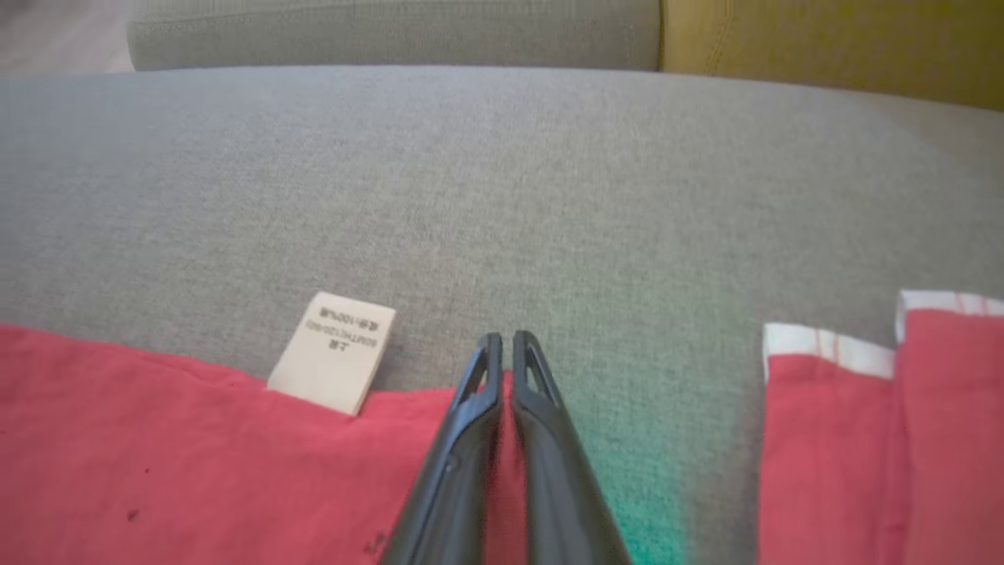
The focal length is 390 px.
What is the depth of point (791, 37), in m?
0.267
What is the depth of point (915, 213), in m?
0.144
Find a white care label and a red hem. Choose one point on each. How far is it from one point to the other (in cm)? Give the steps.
White care label: pixel (333, 351), depth: about 11.3 cm
Red hem: pixel (197, 439), depth: about 10.3 cm
Gap across the image: about 4.1 cm
Depth gap = 11.3 - 10.3 = 1.0 cm
Distance = sqrt(gap across the image^2 + depth gap^2) = sqrt(4.1^2 + 1.0^2) = 4.2 cm
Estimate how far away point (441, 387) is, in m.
0.114
